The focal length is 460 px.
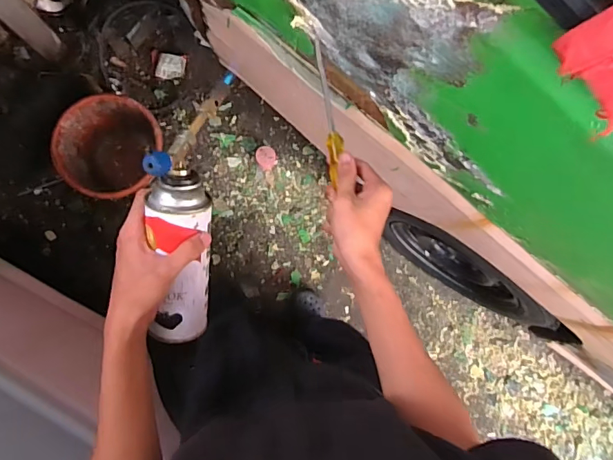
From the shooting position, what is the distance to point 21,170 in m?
1.29

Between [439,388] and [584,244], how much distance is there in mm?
292

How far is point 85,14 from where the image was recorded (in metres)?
1.34

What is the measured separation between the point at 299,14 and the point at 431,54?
0.17 meters

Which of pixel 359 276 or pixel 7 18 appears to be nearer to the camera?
pixel 359 276

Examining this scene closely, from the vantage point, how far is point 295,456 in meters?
0.35

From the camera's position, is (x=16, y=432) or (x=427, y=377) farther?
(x=16, y=432)

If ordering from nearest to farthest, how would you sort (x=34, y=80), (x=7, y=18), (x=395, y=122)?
(x=395, y=122) < (x=7, y=18) < (x=34, y=80)

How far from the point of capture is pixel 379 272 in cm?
49.6

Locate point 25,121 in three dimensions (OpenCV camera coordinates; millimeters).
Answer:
(-775, -298, 1258)

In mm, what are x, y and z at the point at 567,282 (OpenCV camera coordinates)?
(417, 84, 729)

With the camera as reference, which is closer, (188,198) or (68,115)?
(188,198)

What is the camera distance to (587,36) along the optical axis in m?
0.30

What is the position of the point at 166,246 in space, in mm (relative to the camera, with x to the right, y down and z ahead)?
(-138, 16, 452)

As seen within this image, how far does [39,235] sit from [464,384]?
1.40 metres

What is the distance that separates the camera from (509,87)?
408 millimetres

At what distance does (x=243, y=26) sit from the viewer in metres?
0.66

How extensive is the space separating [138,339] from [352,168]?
11.27 inches

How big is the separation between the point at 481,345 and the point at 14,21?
1.63 meters

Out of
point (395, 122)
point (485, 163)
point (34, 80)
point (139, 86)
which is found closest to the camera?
point (485, 163)

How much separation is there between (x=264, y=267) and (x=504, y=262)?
30.36 inches

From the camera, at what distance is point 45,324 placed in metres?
0.79

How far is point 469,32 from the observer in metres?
0.38
